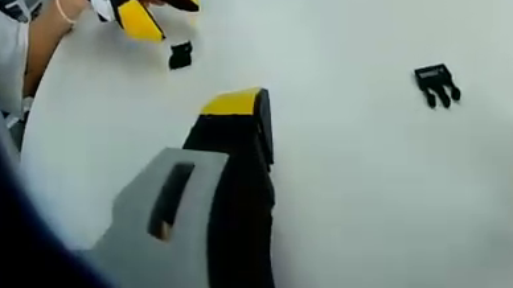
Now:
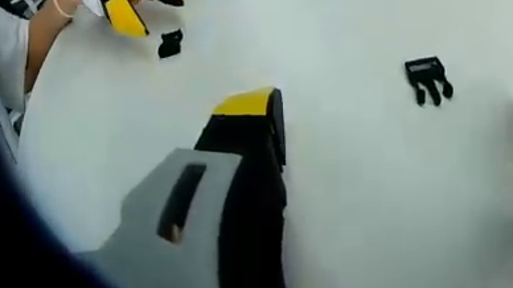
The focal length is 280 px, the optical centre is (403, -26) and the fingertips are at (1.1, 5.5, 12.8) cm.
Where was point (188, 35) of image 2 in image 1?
[197, 46]
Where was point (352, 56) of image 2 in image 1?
[360, 65]
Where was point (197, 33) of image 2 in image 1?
[203, 44]
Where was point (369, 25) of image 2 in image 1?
[374, 37]
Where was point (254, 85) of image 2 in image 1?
[242, 87]
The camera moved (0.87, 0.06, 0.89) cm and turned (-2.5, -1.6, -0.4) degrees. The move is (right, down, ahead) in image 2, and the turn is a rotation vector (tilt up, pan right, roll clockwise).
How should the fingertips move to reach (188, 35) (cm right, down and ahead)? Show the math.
Same point in image 1: (197, 46)
Lens distortion: too large to triangulate
Estimated depth ~ 17.3 cm
Right of the camera ~ -17.4 cm
Down from the camera ~ 4.9 cm
From the fingertips = (right, down, depth) - fingertips = (-17.4, 4.9, 17.3) - (1.1, 5.5, 12.8) = (-18.5, -0.6, 4.5) cm
Is that point where the fingertips would close? no
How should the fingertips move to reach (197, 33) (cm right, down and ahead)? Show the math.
Same point in image 1: (203, 44)
Lens distortion: too large to triangulate
Estimated depth ~ 17.5 cm
Right of the camera ~ -16.4 cm
Down from the camera ~ 4.8 cm
From the fingertips = (right, down, depth) - fingertips = (-16.4, 4.8, 17.5) - (1.1, 5.5, 12.8) = (-17.5, -0.7, 4.7) cm
Is that point where the fingertips would close? no
